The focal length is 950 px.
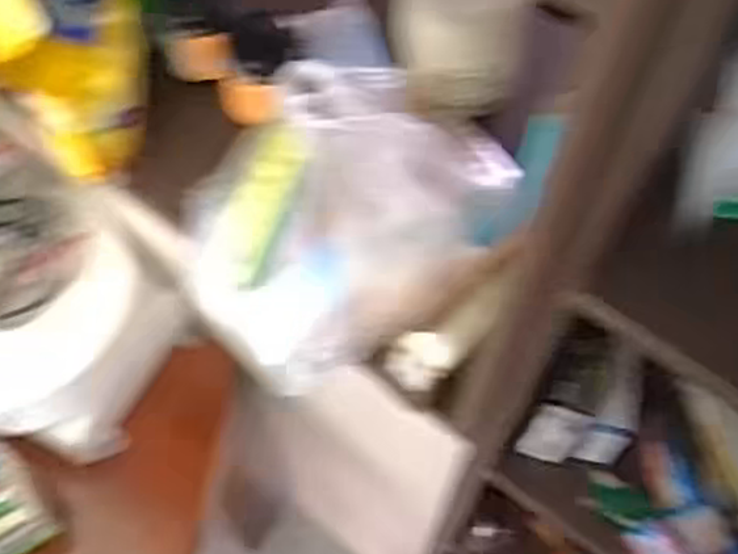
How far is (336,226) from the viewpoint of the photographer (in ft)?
2.336

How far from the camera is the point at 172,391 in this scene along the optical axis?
39.14 inches

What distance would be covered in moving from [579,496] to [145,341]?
430mm

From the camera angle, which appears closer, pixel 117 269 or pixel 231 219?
pixel 231 219

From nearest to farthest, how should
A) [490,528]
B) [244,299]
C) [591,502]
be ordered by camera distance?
[244,299] < [591,502] < [490,528]

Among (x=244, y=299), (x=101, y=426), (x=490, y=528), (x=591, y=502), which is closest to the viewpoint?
(x=244, y=299)

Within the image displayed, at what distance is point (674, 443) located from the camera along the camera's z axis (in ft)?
2.619

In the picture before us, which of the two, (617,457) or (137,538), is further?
(137,538)

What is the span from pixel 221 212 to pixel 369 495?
693 millimetres

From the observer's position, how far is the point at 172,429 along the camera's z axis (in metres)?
0.994

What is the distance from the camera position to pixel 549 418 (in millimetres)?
784

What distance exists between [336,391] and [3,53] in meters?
0.655

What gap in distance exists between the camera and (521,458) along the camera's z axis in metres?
0.852

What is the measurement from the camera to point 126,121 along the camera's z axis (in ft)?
2.557

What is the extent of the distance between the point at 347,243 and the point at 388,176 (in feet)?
0.189

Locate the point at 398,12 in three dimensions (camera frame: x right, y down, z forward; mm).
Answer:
(25, -225, 795)

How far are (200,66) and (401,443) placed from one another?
588 millimetres

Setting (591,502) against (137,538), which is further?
(137,538)

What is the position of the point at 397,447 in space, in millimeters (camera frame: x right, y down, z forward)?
(35, 213, 1227)

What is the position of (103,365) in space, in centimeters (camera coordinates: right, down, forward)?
(-25.5, 8.3, 91.3)

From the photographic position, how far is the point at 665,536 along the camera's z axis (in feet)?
2.496

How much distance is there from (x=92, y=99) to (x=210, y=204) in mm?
128

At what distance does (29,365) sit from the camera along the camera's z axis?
899mm
